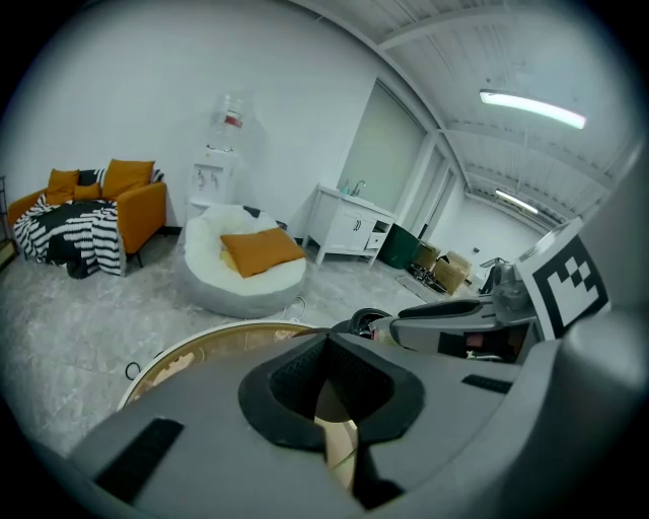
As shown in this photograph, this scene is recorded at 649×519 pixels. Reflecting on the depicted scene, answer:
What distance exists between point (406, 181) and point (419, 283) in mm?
1853

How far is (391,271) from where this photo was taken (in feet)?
7.535

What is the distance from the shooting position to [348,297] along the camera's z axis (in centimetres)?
133.9

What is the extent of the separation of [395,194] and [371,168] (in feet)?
2.659

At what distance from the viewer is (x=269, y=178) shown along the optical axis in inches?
54.65

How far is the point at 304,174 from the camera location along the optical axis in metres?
1.537

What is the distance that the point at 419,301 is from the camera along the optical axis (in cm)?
171.0

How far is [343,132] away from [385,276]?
190.0 centimetres

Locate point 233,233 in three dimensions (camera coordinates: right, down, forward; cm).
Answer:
(-69.9, -19.2, 105.1)

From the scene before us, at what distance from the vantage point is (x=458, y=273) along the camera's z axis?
2.211 meters

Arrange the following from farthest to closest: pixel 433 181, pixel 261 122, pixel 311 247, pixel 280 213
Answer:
pixel 433 181 → pixel 311 247 → pixel 280 213 → pixel 261 122

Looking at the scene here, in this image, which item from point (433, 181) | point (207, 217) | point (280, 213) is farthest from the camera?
point (433, 181)

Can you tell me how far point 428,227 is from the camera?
3.792 m

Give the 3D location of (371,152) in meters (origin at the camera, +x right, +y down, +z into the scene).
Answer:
(0.641, -1.496, 1.850)

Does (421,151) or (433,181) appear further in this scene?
(433,181)

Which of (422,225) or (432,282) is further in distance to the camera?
(422,225)

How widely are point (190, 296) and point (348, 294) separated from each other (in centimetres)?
119.1

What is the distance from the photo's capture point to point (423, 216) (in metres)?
3.176

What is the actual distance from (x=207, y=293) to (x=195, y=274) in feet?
0.384

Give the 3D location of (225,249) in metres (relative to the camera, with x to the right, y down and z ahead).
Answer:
(-0.686, -0.062, 0.938)

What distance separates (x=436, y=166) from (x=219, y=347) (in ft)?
14.233

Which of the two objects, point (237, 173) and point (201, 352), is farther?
point (237, 173)

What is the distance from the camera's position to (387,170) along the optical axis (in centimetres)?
215.1
